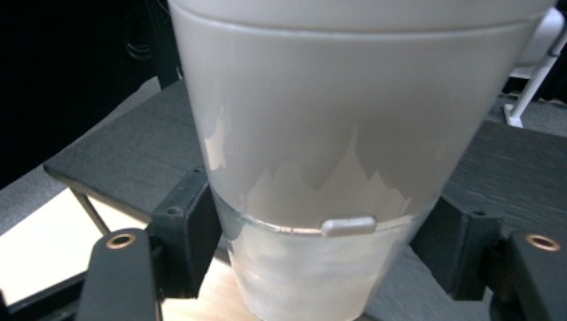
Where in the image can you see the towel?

I can't spot any towel.

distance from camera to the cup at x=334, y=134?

4.8 centimetres

